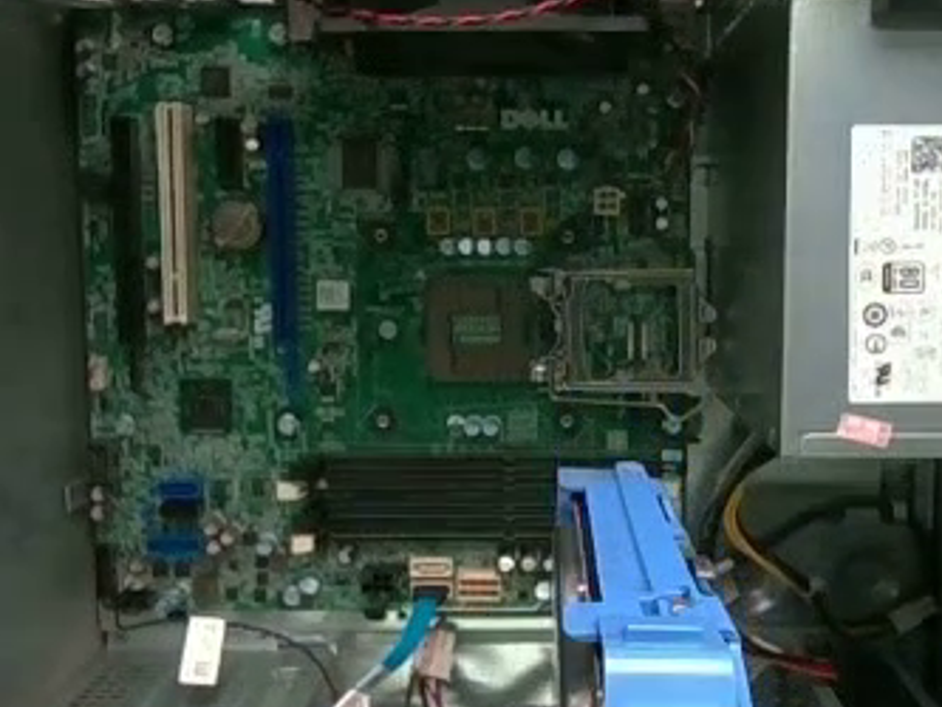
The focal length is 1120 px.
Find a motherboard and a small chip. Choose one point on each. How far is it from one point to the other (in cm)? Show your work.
Motherboard: pixel (386, 298), depth ≈ 44.9 cm
Small chip: pixel (207, 397), depth ≈ 45.0 cm
Difference across the image ≈ 8.2 cm
Depth difference = 45.0 − 44.9 = 0.1 cm
Distance = √(difference across the image² + depth difference²) = √(8.2² + 0.1²) = 8.2 cm
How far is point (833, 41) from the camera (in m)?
0.306
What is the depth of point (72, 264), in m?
0.441
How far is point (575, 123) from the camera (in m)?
0.444
